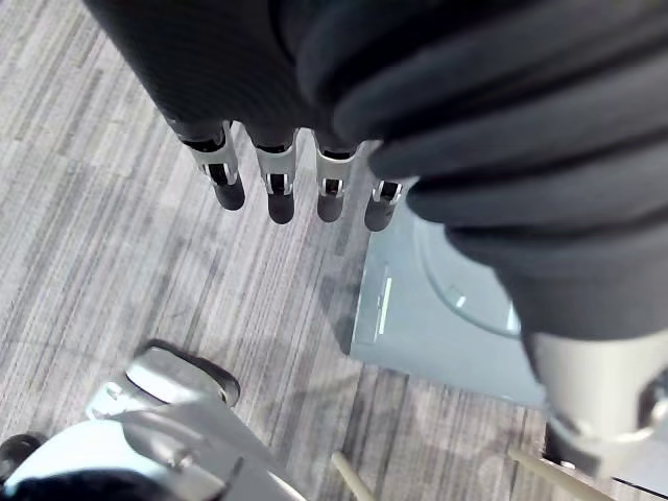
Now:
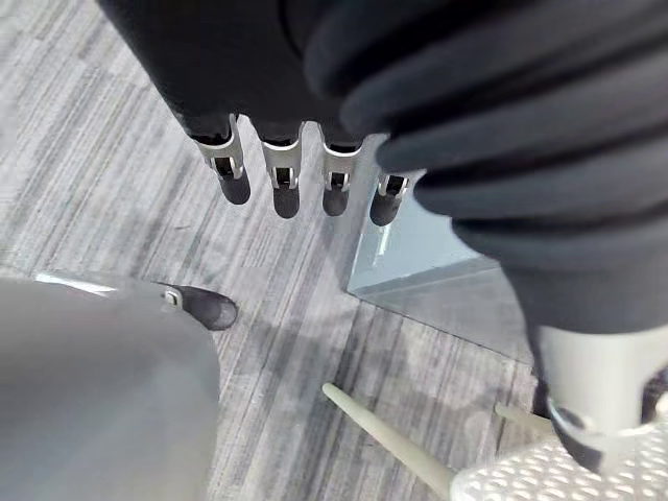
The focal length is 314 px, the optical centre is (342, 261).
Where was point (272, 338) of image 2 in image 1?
[277, 413]
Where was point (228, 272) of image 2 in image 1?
[227, 352]
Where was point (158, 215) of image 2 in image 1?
[152, 305]
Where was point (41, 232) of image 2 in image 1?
[39, 339]
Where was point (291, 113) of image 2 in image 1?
on the gripper
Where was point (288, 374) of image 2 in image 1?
[296, 448]
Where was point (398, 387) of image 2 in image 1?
[408, 445]
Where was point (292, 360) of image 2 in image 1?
[300, 432]
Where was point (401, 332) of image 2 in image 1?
[407, 388]
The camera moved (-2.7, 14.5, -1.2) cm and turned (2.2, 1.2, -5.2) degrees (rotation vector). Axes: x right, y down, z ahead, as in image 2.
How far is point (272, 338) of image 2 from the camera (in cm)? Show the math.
In image 1: (277, 413)
Lens distortion: small
With the camera's turn undone = (277, 413) rotated by (-2.2, -1.2, 5.2) degrees = (254, 422)
Parallax in y = 422 - 338 = 84 px
Pixels from centre = 422 - 261 = 161 px
Depth = (focal length * move down - pixels from centre * move ahead) / parallax = (314 * 14.5 - 161 * (-1.2)) / 84 = (4553 - (-193.2)) / 84 = 4746.2 / 84 = 56.5 cm
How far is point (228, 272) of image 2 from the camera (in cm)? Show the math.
In image 1: (227, 352)
Lens distortion: small
With the camera's turn undone = (227, 352) rotated by (-2.2, -1.2, 5.2) degrees = (210, 355)
Parallax in y = 355 - 272 = 83 px
Pixels from centre = 355 - 261 = 94 px
Depth = (focal length * move down - pixels from centre * move ahead) / parallax = (314 * 14.5 - 94 * (-1.2)) / 83 = (4553 - (-112.8)) / 83 = 4665.8 / 83 = 56.2 cm
